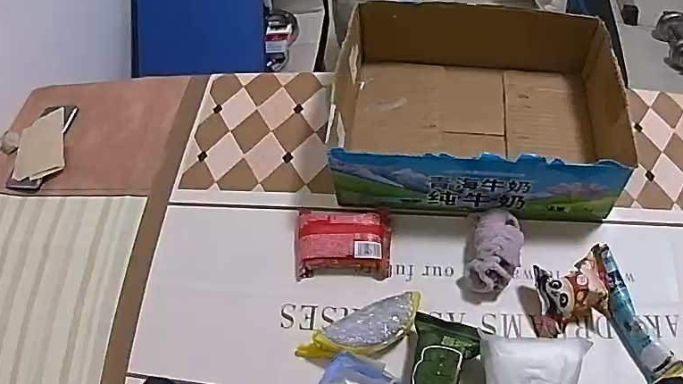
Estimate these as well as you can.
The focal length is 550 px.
### Suppose the image is a map with north at the top. Is the silver-yellow pouch north of the red pack at column 343, row 242?
no

### Making a two-panel strip of the blue tube pack at column 637, row 336 and the red pack at column 343, row 242 arranged as they are in the photo, which panel goes on the right, the red pack at column 343, row 242 or the blue tube pack at column 637, row 336?
the blue tube pack

